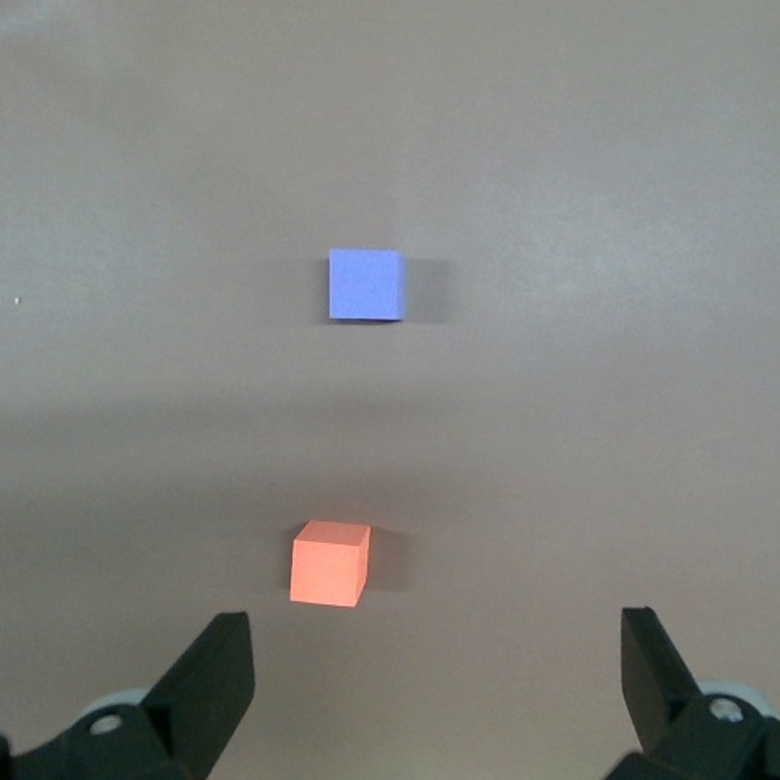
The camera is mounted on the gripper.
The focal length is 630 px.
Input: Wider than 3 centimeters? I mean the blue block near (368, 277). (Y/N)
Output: Y
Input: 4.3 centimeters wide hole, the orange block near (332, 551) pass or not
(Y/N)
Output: N
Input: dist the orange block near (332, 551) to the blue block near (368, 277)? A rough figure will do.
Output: 25 centimeters
